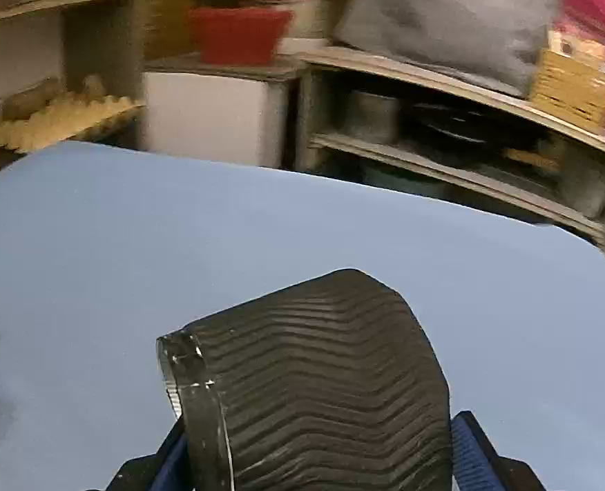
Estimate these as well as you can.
which is deeper point [378, 169] or point [228, 312] Answer: Point [378, 169]
What is the depth value of point [205, 127]? Answer: About 35.2 inches
Estimate the extra distance from the camera to point [216, 297] compared with point [340, 409]. Answer: About 7.3 inches
what depth is point [305, 242] at Answer: About 13.2 inches
Find the distance between point [490, 252] and the camera. Answer: About 13.8 inches
